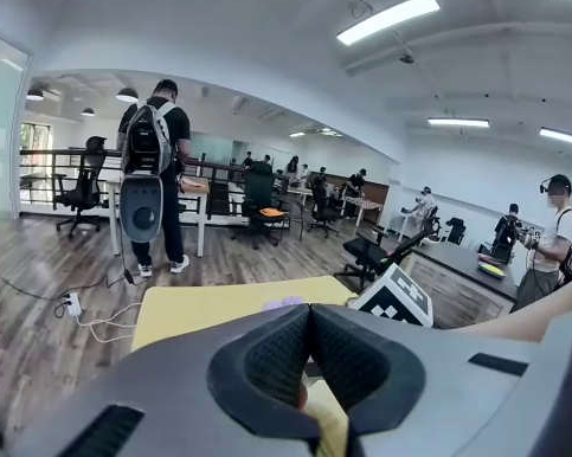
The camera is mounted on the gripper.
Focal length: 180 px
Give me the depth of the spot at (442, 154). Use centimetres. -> 388.4 cm
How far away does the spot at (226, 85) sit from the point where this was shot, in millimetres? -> 2368 mm
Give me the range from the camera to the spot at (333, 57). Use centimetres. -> 276.9 cm
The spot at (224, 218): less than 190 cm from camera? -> no
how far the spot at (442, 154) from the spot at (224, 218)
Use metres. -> 6.097 m
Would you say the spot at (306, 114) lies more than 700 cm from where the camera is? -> no
